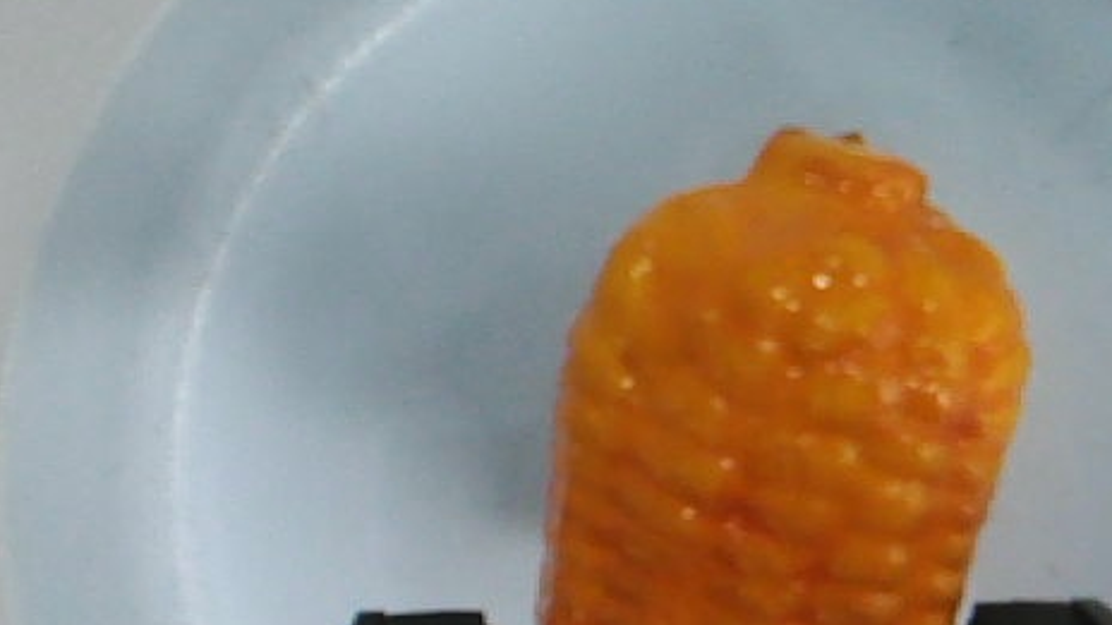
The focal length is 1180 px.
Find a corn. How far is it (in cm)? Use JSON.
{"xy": [792, 386], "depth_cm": 9.9}
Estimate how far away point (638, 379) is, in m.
0.10
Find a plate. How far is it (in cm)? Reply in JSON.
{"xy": [365, 166], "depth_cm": 14.7}
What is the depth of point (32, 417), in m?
0.16
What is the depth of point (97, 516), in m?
0.16
